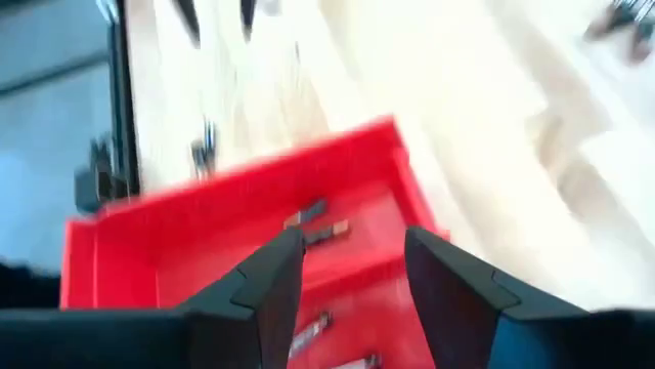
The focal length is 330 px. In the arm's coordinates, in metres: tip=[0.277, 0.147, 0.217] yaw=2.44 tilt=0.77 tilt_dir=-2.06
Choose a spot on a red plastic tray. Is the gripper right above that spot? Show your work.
Red plastic tray: at (165, 242)
Going straight down, the gripper lands at: (384, 291)
Offset right in the picture: about -0.211 m
Offset up in the picture: about 0.045 m
Picture right, in the arm's axes = (cos(yaw), sin(yaw)) = (cos(2.44), sin(2.44)) = (-0.764, 0.645)
Picture up, in the arm's axes = (-sin(yaw), cos(yaw)) = (-0.645, -0.764)
Move = offset right * picture right + offset up * picture up = -0.211 * (-0.764, 0.645) + 0.045 * (-0.645, -0.764) = (0.132, -0.170) m
Goal = tip + move = (0.277, 0.147) + (0.132, -0.170) = (0.409, -0.023) m
Length of the move = sqrt(0.132^2 + (-0.170)^2) = 0.215 m
Lined up (within 0.02 m)? 0.215 >= 0.02, so no
